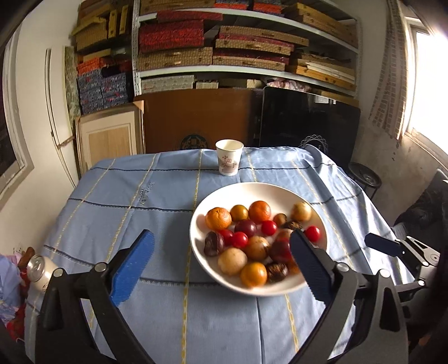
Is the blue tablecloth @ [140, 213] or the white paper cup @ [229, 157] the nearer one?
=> The blue tablecloth is nearer the lens.
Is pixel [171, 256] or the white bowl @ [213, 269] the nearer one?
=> The white bowl @ [213, 269] is nearer the lens.
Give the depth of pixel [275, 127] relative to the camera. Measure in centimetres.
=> Pixel [275, 127] sits about 118 cm away.
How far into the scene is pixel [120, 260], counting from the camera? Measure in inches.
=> About 3 in.
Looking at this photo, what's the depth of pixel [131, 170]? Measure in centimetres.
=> Roughly 49 cm from the viewpoint.
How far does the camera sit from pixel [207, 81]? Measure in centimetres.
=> The camera is 114 cm from pixel [207, 81].
